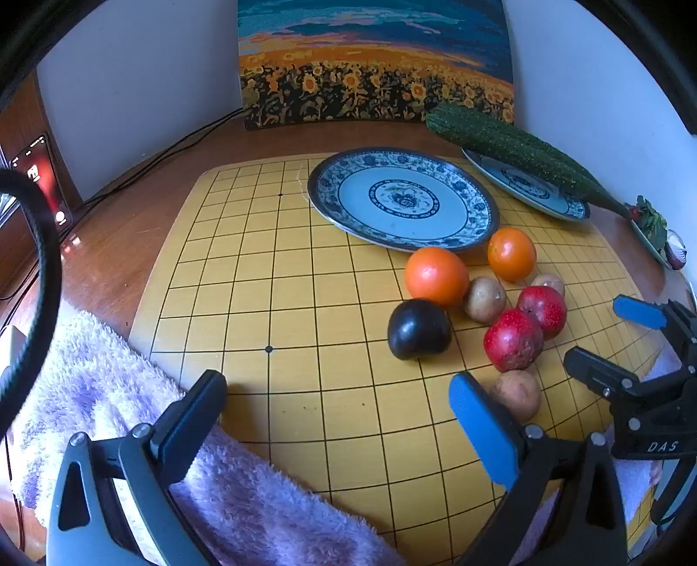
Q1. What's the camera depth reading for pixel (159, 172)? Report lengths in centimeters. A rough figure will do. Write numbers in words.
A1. Twenty-seven centimetres.

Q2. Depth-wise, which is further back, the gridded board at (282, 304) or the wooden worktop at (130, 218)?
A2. The wooden worktop.

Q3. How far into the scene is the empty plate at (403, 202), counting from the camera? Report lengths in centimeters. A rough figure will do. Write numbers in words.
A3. Nineteen centimetres.

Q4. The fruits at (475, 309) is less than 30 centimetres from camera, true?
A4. Yes.

